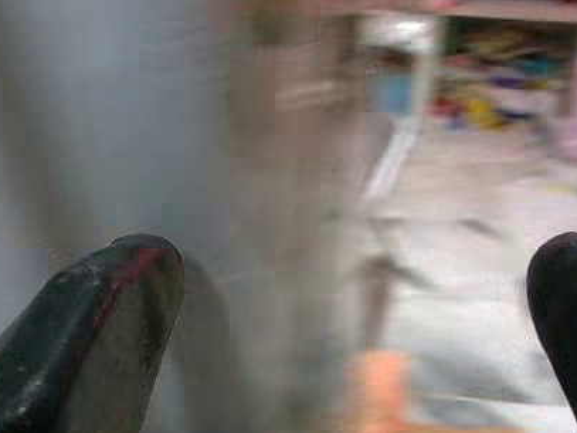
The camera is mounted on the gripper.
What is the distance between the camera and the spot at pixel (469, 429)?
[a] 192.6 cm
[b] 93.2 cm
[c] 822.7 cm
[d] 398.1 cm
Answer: [b]
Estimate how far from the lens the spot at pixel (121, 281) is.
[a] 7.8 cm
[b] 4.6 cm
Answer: [a]
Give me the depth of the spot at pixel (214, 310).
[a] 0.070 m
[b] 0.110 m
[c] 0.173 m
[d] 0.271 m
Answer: [b]
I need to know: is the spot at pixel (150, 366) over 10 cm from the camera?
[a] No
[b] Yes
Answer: [a]
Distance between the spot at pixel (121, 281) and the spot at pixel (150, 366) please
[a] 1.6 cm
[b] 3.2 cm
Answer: [a]
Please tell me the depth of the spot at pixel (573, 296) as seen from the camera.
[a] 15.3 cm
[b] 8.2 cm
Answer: [b]
